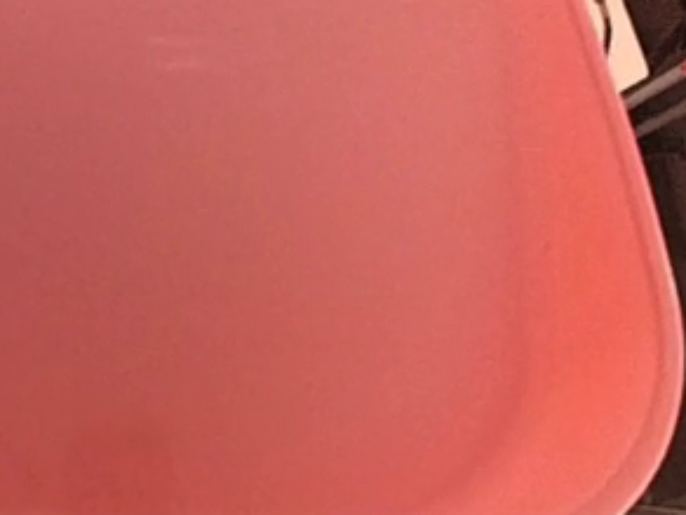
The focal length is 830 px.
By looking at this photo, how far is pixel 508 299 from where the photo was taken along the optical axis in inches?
5.59

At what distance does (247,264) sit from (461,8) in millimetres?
69

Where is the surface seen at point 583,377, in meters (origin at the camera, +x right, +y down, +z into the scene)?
(0.039, 0.018, 0.128)

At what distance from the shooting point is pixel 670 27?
2.691 metres

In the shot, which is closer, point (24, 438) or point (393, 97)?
point (24, 438)

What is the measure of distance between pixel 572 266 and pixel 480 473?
38mm

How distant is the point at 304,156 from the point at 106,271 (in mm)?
38

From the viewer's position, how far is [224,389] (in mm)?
124

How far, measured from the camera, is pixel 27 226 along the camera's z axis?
0.401 ft

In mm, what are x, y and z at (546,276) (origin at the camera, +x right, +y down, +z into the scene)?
(35, 3, 142)

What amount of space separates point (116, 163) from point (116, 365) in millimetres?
33

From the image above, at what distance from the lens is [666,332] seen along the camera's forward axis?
11.2 cm

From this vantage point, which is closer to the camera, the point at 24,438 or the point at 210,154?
the point at 24,438

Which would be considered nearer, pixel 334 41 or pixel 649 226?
pixel 649 226

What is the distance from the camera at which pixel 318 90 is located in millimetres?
144

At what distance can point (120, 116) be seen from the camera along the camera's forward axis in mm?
132

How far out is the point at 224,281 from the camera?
12.9cm

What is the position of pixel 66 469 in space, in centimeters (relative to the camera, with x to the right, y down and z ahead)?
(-4.0, 3.1, 11.3)

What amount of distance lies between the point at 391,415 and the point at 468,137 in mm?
52

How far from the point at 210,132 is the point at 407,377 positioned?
0.051 meters

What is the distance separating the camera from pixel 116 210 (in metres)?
0.127
